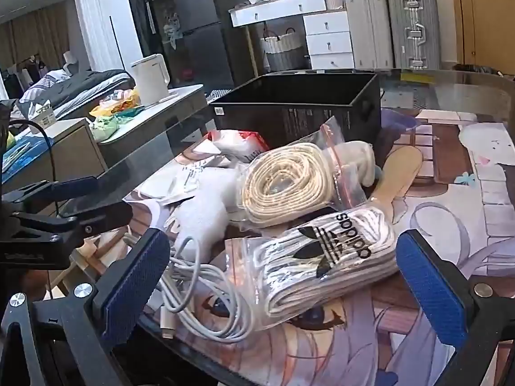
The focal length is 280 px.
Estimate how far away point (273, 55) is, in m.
2.19
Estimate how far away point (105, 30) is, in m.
2.78
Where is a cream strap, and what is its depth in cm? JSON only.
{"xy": [288, 181], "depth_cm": 22.7}
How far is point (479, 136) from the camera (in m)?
0.29
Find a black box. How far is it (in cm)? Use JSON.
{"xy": [283, 106], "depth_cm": 26.9}
